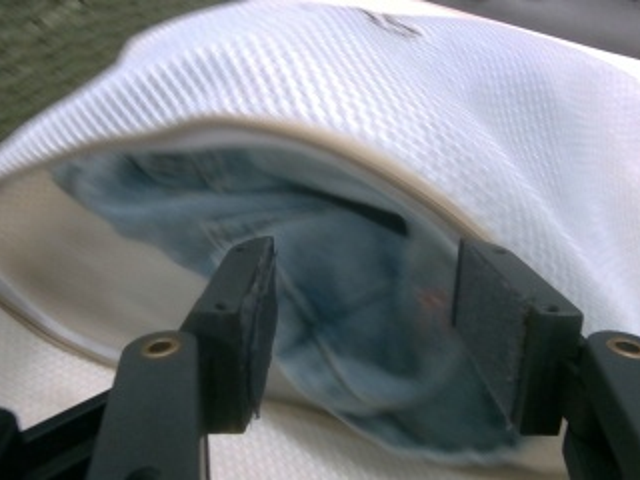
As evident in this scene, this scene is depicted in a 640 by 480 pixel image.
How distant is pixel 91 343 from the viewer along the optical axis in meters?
0.200

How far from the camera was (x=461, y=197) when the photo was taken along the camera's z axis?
0.109m

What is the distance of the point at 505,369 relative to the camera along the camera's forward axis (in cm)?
8.0

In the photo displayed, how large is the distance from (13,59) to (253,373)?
0.268m

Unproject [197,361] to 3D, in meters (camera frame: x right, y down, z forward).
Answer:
(-0.018, 0.018, 0.065)

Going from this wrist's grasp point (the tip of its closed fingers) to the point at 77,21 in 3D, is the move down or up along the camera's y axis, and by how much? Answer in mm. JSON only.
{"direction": "up", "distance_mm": 143}

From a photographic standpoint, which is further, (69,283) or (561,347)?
(69,283)

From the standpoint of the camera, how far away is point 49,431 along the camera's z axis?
2.46 inches

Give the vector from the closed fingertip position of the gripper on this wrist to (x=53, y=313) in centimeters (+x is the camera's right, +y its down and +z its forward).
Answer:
(-13.0, 2.6, 8.4)

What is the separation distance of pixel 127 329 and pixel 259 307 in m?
0.134

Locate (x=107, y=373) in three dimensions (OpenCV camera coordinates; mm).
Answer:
(-97, 61, 199)

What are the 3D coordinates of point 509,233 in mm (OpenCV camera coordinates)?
(51, -2, 116)

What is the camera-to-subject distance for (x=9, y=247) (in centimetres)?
18.1

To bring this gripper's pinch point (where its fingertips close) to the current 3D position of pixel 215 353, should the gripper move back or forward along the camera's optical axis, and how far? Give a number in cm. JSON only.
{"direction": "back", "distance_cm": 3.8}

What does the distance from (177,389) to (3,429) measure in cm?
2.4

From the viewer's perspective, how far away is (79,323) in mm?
197

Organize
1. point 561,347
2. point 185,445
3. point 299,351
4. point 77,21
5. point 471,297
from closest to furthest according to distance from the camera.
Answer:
point 185,445
point 561,347
point 471,297
point 299,351
point 77,21

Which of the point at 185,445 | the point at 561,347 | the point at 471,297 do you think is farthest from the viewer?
the point at 471,297

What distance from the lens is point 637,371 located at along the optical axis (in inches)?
2.45

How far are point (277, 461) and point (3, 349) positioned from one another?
130 millimetres

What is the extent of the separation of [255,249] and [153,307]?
11.0cm

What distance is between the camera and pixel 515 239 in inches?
4.61

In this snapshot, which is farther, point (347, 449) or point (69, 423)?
point (347, 449)

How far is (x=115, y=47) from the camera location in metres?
0.299

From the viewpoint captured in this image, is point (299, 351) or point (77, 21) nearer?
point (299, 351)

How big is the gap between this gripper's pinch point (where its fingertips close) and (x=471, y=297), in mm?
29
